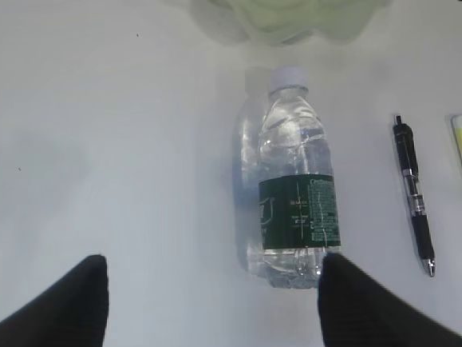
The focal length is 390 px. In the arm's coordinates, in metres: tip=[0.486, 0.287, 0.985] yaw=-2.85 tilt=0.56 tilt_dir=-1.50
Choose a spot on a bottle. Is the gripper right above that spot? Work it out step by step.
Bottle: pixel (289, 164)
Where the gripper would land: (175, 261)
Gap right in the picture ≈ 0.081 m
Gap up in the picture ≈ 0.074 m
Picture right, in the arm's axes = (cos(yaw), sin(yaw)) = (cos(-2.85), sin(-2.85)) = (-0.958, -0.287)
Picture up, in the arm's axes = (-sin(yaw), cos(yaw)) = (0.287, -0.958)
Move = gap right × picture right + gap up × picture up = 0.081 × (-0.958, -0.287) + 0.074 × (0.287, -0.958) = (-0.056, -0.094) m
Goal = tip + move = (0.486, 0.287) + (-0.056, -0.094) = (0.430, 0.193) m
Length of the move = √((-0.056)² + (-0.094)²) = 0.109 m
Lined up (within 0.02 m)? 0.109 ≥ 0.02, so no
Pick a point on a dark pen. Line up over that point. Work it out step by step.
Dark pen: pixel (402, 131)
Where the gripper would land: (175, 261)
Gap right in the picture ≈ 0.205 m
Gap up in the picture ≈ 0.119 m
Picture right, in the arm's axes = (cos(yaw), sin(yaw)) = (cos(-2.85), sin(-2.85)) = (-0.958, -0.287)
Picture up, in the arm's axes = (-sin(yaw), cos(yaw)) = (0.287, -0.958)
Move = gap right × picture right + gap up × picture up = 0.205 × (-0.958, -0.287) + 0.119 × (0.287, -0.958) = (-0.162, -0.173) m
Goal = tip + move = (0.486, 0.287) + (-0.162, -0.173) = (0.324, 0.114) m
Length of the move = √((-0.162)² + (-0.173)²) = 0.237 m
Lined up before moving (within 0.02 m)? 0.237 ≥ 0.02, so no
